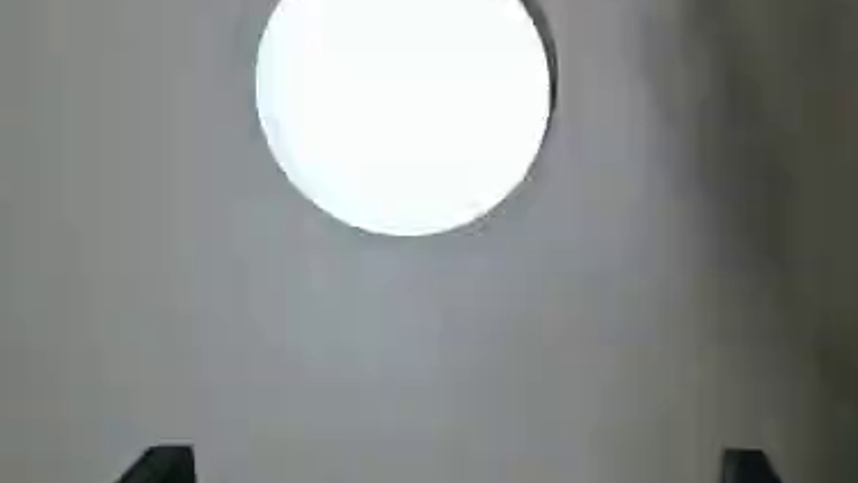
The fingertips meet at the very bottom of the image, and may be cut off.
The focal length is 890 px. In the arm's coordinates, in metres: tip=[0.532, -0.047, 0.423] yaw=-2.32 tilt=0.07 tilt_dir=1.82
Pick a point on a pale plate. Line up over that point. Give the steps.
Pale plate: at (403, 88)
Spot straight below the gripper: (532, 133)
Gap right in the picture ~ -0.082 m
Gap up in the picture ~ 0.029 m
Picture right, in the arm's axes = (cos(yaw), sin(yaw)) = (cos(-2.32), sin(-2.32)) = (-0.681, -0.732)
Picture up, in the arm's axes = (-sin(yaw), cos(yaw)) = (0.732, -0.681)
Move = gap right * picture right + gap up * picture up = -0.082 * (-0.681, -0.732) + 0.029 * (0.732, -0.681) = (0.077, 0.040) m
Target = tip + move = (0.532, -0.047) + (0.077, 0.040) = (0.609, -0.007) m
Distance to move = sqrt(0.077**2 + 0.040**2) = 0.087 m
Lined up already (within 0.02 m)? 0.087 >= 0.02, so no
